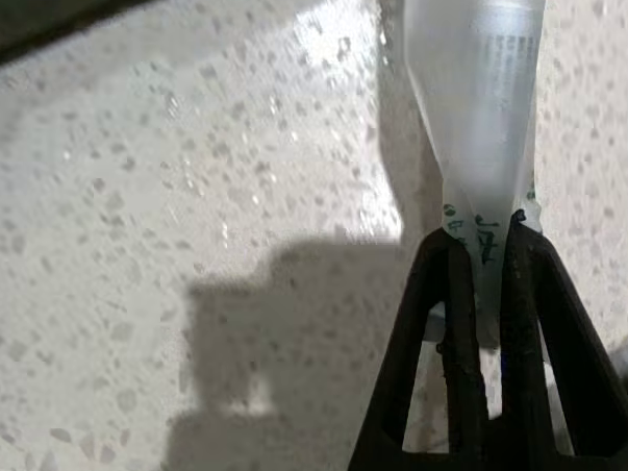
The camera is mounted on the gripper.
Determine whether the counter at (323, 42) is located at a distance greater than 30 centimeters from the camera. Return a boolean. False
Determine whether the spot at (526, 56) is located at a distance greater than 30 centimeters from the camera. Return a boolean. False
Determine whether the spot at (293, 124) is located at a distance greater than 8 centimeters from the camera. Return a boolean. True
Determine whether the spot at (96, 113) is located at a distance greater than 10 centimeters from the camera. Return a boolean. True
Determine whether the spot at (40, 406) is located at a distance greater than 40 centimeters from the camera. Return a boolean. False
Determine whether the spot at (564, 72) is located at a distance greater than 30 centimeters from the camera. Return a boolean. False
